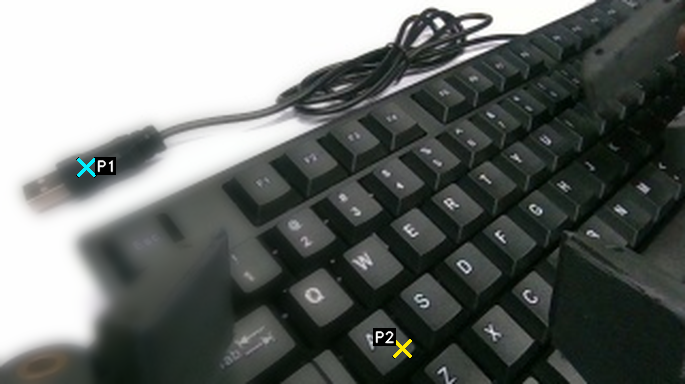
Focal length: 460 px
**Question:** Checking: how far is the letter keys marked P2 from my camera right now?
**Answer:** 12.0 cm

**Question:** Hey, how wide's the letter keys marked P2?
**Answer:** 1.7 cm

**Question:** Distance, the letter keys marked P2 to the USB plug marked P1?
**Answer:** 11.8 cm

